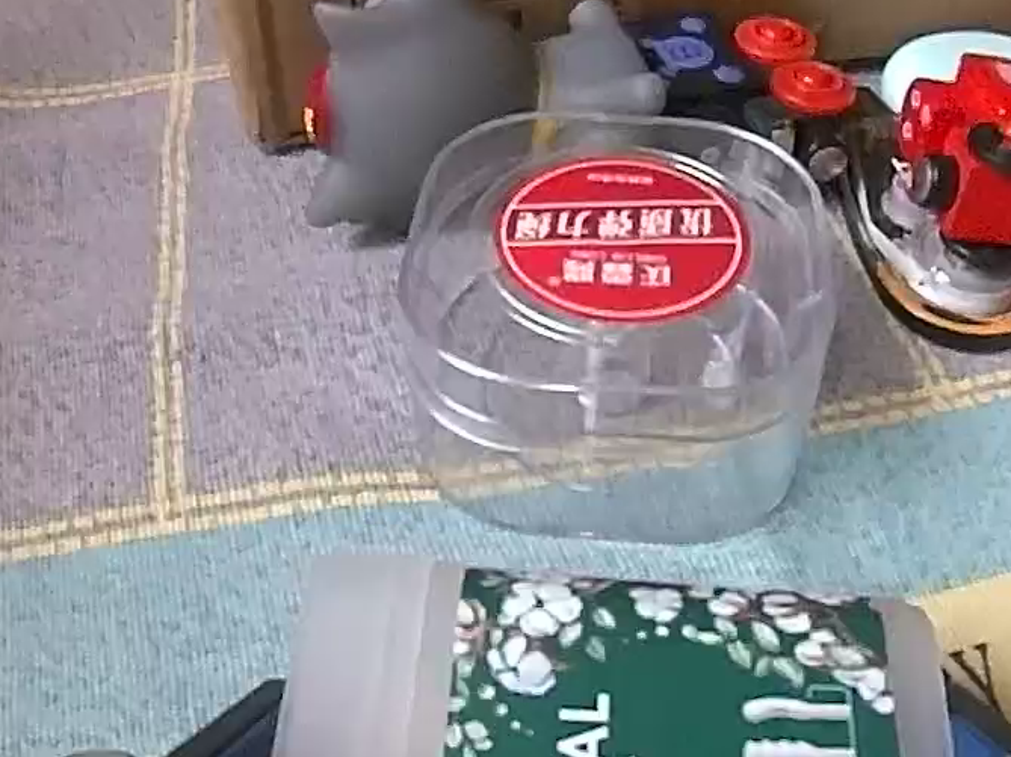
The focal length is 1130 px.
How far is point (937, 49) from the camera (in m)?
0.281
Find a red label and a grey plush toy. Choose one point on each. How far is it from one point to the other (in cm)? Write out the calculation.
Red label: pixel (624, 239), depth ≈ 19.1 cm
Grey plush toy: pixel (422, 62), depth ≈ 21.5 cm
Difference in the image plane ≈ 5.8 cm
Depth difference = 21.5 - 19.1 = 2.4 cm
Total distance = √(difference in the image plane² + depth difference²) = √(5.8² + 2.4²) = 6.3 cm
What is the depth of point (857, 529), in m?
0.204
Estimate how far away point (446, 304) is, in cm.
18.0
